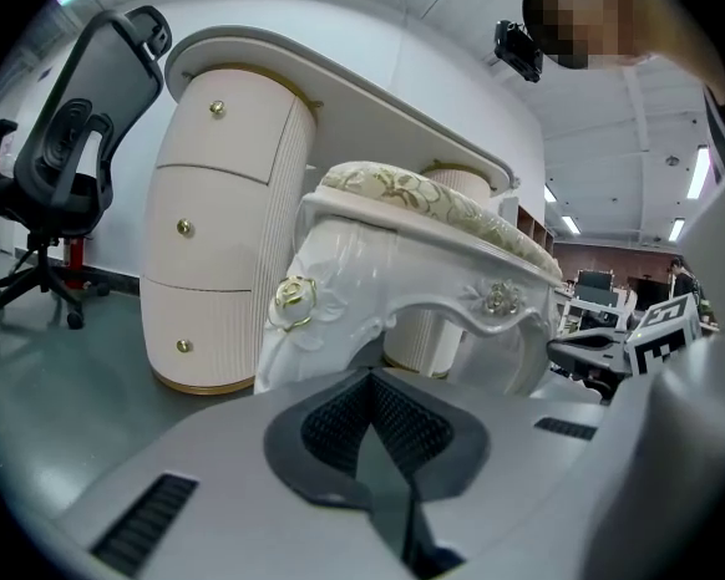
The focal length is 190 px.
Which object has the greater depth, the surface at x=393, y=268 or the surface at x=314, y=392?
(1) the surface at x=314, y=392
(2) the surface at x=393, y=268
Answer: 2
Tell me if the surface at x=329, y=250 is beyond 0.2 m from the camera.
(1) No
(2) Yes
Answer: 1
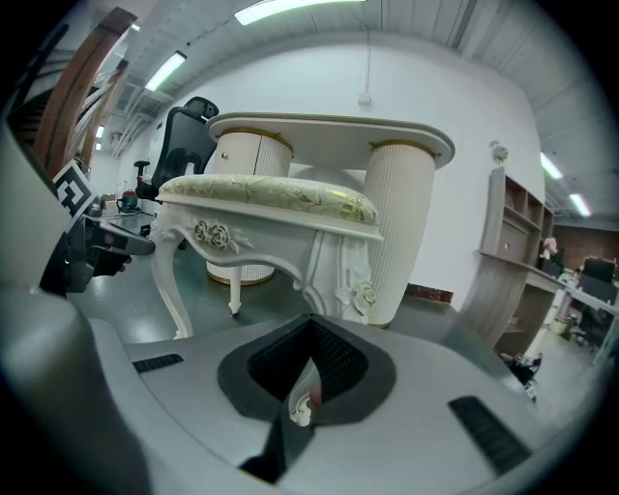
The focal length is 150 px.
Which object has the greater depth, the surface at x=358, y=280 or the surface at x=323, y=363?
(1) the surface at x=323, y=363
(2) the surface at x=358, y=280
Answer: 2
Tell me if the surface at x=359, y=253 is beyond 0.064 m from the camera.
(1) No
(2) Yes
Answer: 2
